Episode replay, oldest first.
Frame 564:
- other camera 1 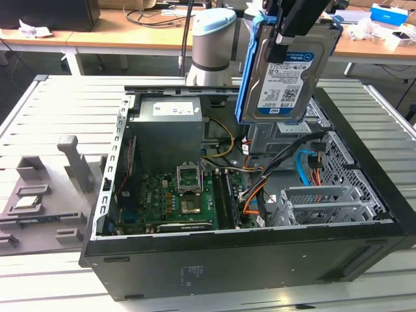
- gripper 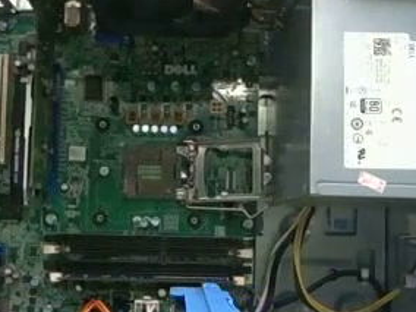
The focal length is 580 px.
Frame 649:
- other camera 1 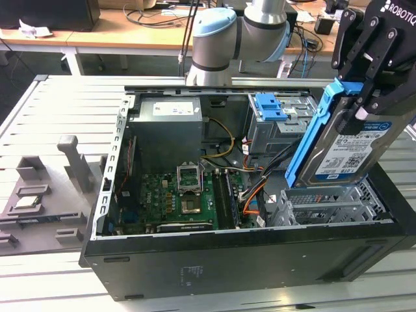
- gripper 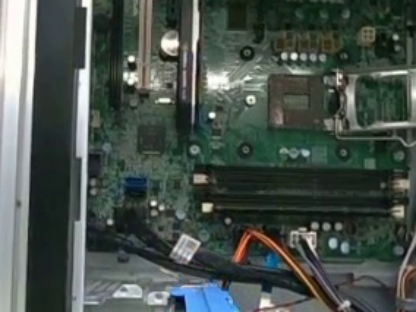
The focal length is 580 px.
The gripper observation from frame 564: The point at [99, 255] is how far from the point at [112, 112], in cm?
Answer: 11.4 cm
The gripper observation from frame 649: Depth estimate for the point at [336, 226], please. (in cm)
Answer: 42.9 cm
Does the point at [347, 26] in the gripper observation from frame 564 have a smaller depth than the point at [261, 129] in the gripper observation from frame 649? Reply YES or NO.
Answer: YES
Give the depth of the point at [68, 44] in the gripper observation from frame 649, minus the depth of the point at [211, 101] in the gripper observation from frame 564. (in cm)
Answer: -17.5 cm
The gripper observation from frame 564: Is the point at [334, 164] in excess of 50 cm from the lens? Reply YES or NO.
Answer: NO
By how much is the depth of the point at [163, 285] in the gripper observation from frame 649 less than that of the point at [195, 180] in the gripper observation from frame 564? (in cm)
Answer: 7.1 cm
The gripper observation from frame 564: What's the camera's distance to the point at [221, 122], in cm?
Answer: 47.0 cm
